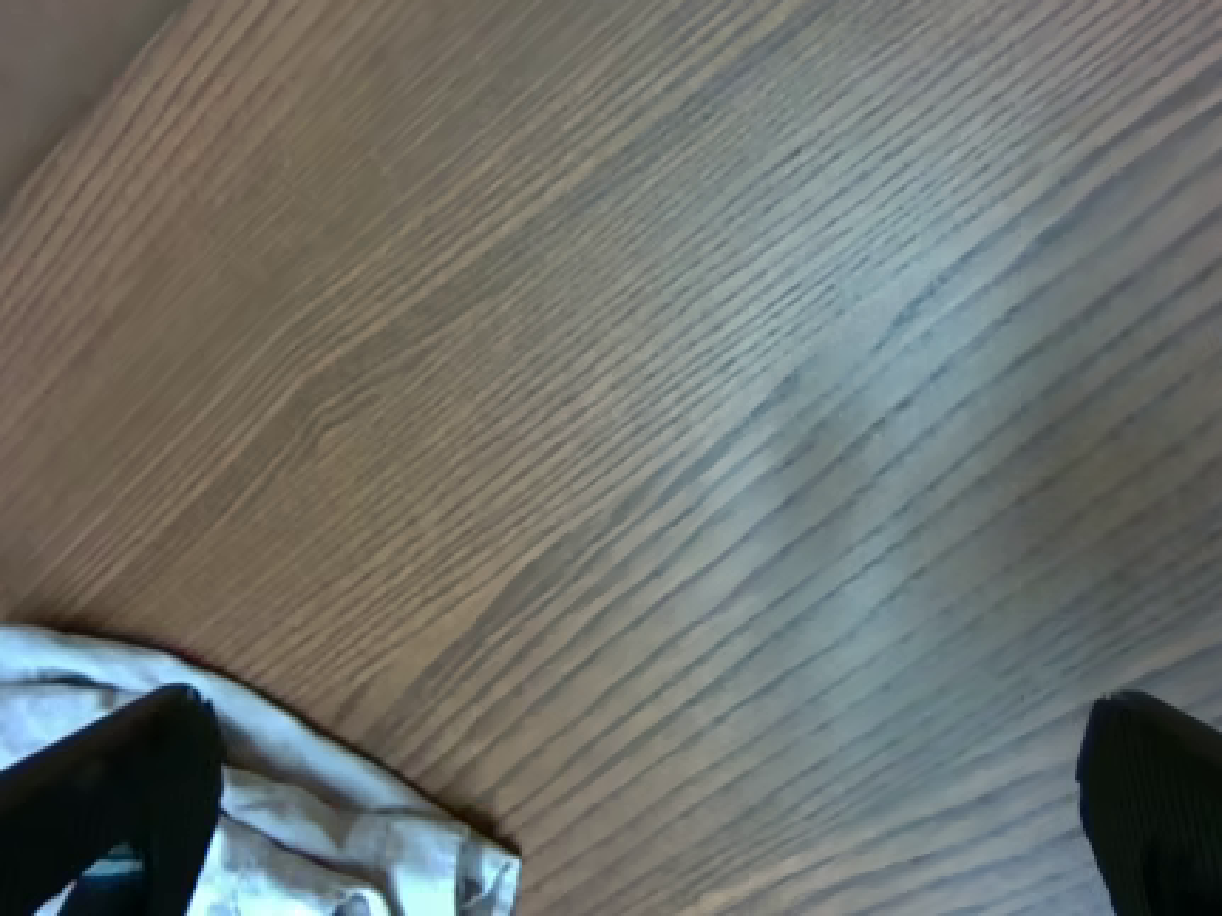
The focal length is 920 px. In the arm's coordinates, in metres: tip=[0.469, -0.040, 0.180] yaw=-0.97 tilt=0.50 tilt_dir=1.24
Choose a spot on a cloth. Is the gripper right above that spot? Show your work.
Cloth: pixel (333, 843)
Spot straight below the gripper: (849, 501)
Gap right in the picture ≈ -0.181 m
Gap up in the picture ≈ -0.133 m
Picture right, in the arm's axes = (cos(yaw), sin(yaw)) = (cos(-0.97), sin(-0.97)) = (0.565, -0.825)
Picture up, in the arm's axes = (-sin(yaw), cos(yaw)) = (0.825, 0.565)
Move = gap right × picture right + gap up × picture up = -0.181 × (0.565, -0.825) + (-0.133) × (0.825, 0.565) = (-0.212, 0.074) m
New position = tip + move = (0.469, -0.040) + (-0.212, 0.074) = (0.257, 0.034) m
Length of the move = √((-0.212)² + 0.074²) = 0.225 m
Lined up (within 0.02 m)? 0.225 ≥ 0.02, so no
